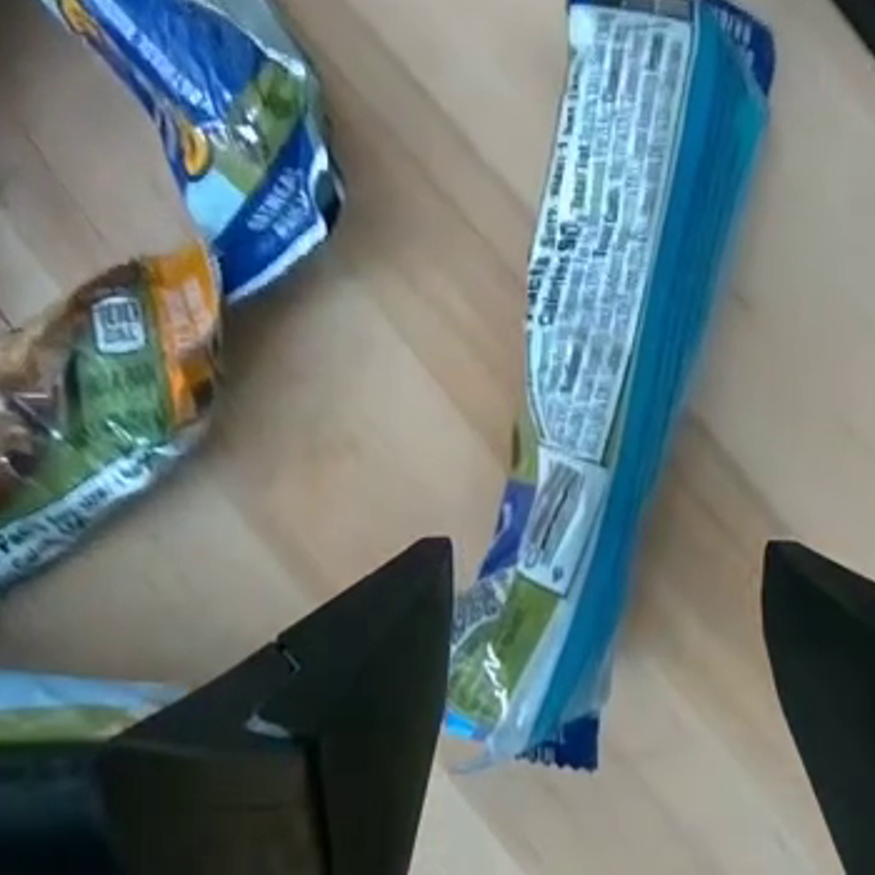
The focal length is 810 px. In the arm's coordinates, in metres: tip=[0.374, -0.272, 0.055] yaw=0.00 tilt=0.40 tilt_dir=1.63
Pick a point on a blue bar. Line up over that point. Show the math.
Blue bar: pixel (618, 351)
Spot straight below the gripper: (605, 567)
Error right in the picture ≈ 0.002 m
Error up in the picture ≈ 0.032 m
Picture right, in the arm's axes = (cos(yaw), sin(yaw)) = (cos(0.00), sin(0.00)) = (1.000, 0.000)
Picture up, in the arm's axes = (-sin(yaw), cos(yaw)) = (0.000, 1.000)
Move = error right * picture right + error up * picture up = 0.002 * (1.000, 0.000) + 0.032 * (0.000, 1.000) = (0.002, 0.032) m
Goal = tip + move = (0.374, -0.272) + (0.002, 0.032) = (0.376, -0.240) m
Distance to move = sqrt(0.002^2 + 0.032^2) = 0.032 m
Lined up already (within 0.02 m)? 0.032 >= 0.02, so no
